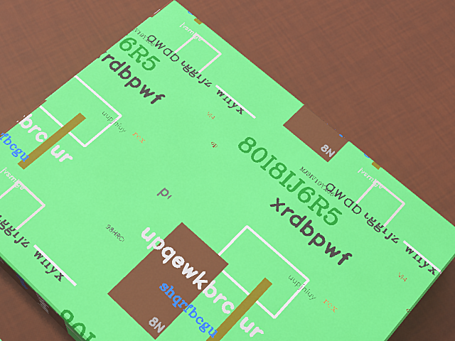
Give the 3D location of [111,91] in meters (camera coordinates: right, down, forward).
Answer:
(-0.045, -0.030, 0.294)

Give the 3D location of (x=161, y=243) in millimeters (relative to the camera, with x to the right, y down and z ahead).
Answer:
(-23, 26, 269)

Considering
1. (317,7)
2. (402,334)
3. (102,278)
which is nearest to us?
(102,278)

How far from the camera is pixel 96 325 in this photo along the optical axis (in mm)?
254

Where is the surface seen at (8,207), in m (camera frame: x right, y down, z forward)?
(-0.077, 0.013, 0.269)

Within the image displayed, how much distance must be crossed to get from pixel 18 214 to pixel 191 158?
0.07 metres

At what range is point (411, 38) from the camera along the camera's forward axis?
0.35m

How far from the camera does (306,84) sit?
0.33 metres

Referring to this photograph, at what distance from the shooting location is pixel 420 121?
0.33 metres

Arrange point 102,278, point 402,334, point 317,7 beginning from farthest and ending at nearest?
point 317,7 → point 402,334 → point 102,278

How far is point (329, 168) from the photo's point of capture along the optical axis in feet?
0.95

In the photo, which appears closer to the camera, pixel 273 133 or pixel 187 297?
pixel 187 297

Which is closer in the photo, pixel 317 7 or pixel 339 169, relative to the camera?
pixel 339 169

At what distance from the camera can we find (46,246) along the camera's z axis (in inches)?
10.39

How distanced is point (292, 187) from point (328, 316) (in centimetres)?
5.0

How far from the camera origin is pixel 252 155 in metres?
0.29

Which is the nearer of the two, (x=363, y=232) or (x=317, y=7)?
(x=363, y=232)

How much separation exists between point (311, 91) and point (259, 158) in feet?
0.19

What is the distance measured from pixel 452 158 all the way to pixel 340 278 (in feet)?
0.29

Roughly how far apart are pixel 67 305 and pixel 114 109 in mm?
78

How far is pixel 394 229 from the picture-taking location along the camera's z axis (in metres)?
0.28

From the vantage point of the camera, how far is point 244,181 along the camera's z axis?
0.929ft
